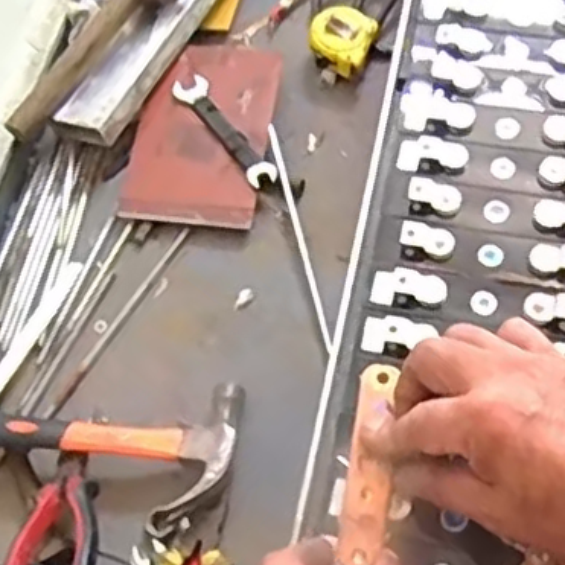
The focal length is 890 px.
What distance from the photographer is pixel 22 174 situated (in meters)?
0.914

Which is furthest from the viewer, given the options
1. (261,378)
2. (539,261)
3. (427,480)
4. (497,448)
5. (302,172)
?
(302,172)

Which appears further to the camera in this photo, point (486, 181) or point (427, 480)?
point (486, 181)

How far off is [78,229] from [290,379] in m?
0.267

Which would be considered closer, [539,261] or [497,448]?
[497,448]

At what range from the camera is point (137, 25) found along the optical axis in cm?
97.0

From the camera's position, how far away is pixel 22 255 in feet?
2.903

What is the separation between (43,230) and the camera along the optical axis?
0.891 meters

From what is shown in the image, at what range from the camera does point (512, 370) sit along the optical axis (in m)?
0.382

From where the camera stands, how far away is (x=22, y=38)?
1708mm

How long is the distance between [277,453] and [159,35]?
0.465m

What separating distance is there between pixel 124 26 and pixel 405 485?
2.278ft

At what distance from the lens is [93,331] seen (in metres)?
0.843

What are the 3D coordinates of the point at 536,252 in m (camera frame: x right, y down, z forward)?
(0.144, -0.017, 0.498)

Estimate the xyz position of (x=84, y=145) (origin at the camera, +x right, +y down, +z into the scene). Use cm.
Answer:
(-19.8, -13.6, 91.7)

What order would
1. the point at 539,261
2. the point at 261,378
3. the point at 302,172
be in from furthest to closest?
1. the point at 302,172
2. the point at 261,378
3. the point at 539,261

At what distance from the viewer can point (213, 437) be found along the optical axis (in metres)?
0.749

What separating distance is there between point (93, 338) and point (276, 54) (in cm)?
36.2

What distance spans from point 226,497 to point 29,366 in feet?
0.747

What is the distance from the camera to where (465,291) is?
19.39 inches

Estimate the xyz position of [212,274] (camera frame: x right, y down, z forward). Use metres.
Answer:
(-0.067, -0.007, 0.866)

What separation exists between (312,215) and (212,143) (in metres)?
0.127

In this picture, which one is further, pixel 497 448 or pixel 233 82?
pixel 233 82
